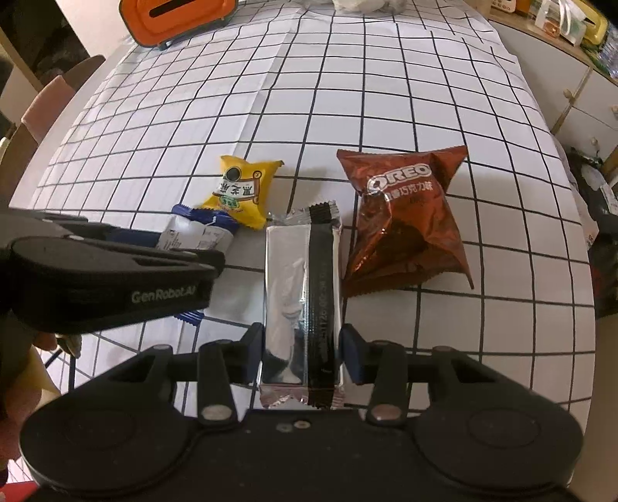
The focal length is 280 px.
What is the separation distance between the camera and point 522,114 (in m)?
0.217

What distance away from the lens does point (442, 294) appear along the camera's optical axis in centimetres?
17.1

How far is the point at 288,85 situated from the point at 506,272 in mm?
267

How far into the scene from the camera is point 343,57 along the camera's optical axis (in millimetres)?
272

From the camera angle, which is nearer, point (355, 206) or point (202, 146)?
point (355, 206)

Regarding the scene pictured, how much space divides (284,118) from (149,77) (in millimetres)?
273

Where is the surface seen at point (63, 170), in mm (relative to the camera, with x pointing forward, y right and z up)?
(279, -332, 128)

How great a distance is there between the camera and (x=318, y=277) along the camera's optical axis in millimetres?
144

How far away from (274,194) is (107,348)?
18.4 cm

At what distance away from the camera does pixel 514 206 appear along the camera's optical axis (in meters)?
0.184

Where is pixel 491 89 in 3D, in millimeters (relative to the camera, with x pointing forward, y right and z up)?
(234, 219, 200)

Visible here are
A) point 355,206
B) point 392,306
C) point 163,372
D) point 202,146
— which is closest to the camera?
point 163,372

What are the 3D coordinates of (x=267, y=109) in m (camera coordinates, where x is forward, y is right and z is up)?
(0.250, -0.034, 0.148)

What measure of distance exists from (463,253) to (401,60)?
0.849ft

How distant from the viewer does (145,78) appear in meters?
0.324

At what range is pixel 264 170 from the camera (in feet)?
0.629

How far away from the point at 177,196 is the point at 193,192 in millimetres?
16

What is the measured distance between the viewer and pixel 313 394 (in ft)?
0.411

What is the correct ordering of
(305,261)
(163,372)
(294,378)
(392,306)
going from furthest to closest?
(392,306) > (305,261) > (294,378) > (163,372)

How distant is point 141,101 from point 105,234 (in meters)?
0.263

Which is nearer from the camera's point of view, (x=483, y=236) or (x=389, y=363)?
(x=389, y=363)

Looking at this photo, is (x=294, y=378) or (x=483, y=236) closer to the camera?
(x=294, y=378)

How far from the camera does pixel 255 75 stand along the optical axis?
0.904 ft
